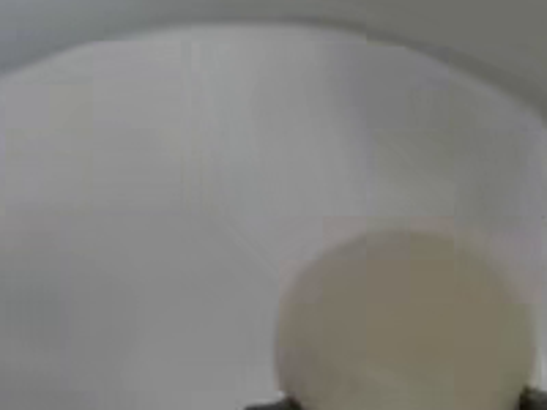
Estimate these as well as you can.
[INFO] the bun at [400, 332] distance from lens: 9.0 in
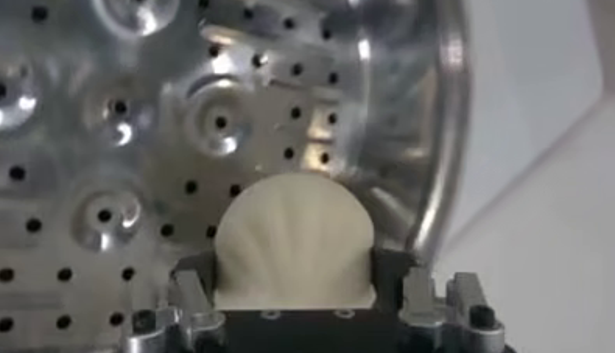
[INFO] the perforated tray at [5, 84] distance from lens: 8.2 in
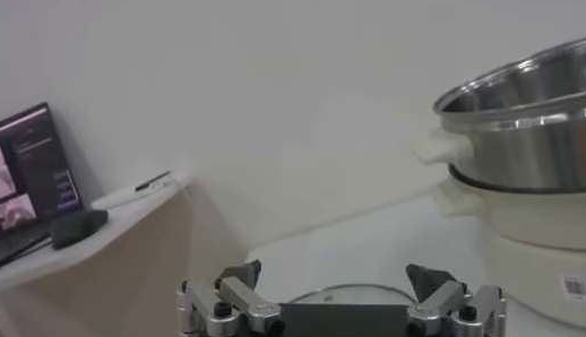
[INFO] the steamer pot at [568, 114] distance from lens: 9.8 in
